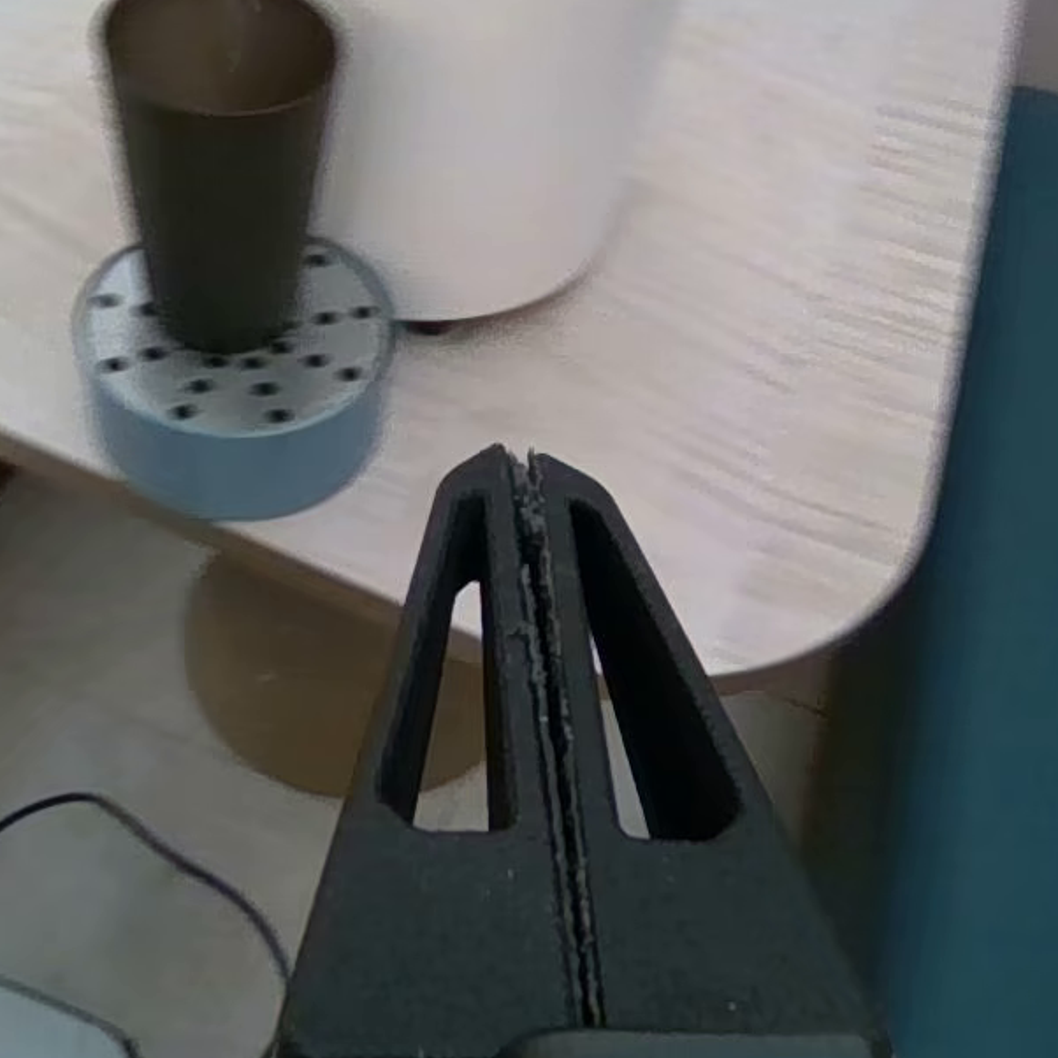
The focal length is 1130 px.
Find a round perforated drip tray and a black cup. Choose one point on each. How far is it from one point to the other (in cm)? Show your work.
Round perforated drip tray: at (241, 433), depth ~ 40.5 cm
Black cup: at (218, 41), depth ~ 38.1 cm
Offset across the image ~ 13.1 cm
Depth offset = 40.5 - 38.1 = 2.4 cm
Straight-line distance = sqrt(offset across the image**2 + depth offset**2) = sqrt(13.1**2 + 2.4**2) = 13.3 cm
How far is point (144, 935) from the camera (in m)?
1.052
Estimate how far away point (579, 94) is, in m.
0.426
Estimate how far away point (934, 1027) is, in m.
0.645
